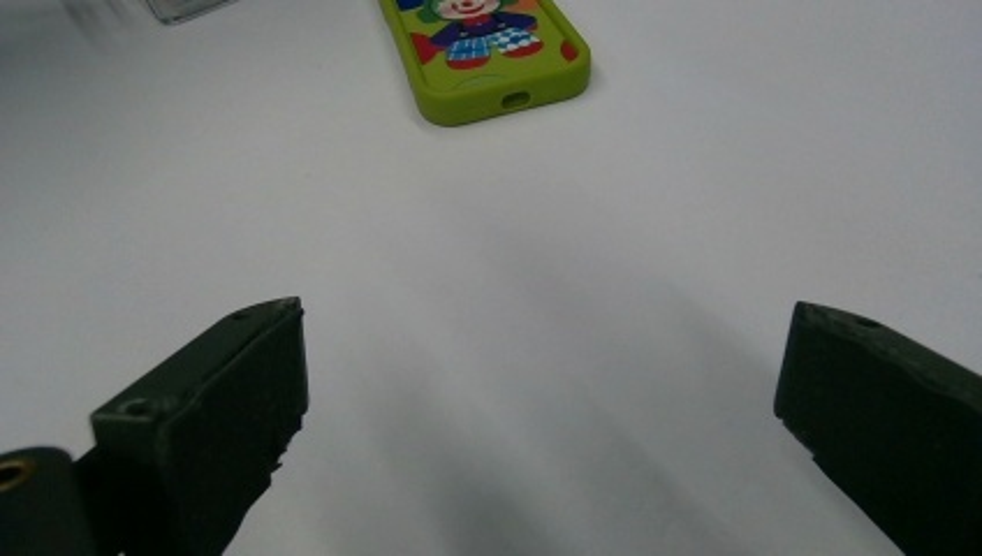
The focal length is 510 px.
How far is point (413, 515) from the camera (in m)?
0.122
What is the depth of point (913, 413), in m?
0.063
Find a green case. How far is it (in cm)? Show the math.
Location: (492, 52)
Endpoints: (404, 62), (589, 62)
Span in pixels = 589 - 404 = 185 px
Real span ≈ 7.7 cm
Distance from the camera = focal length * real span / span in pixels = 510 * 7.7 / 185 = 21.2 cm
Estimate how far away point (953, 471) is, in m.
0.060
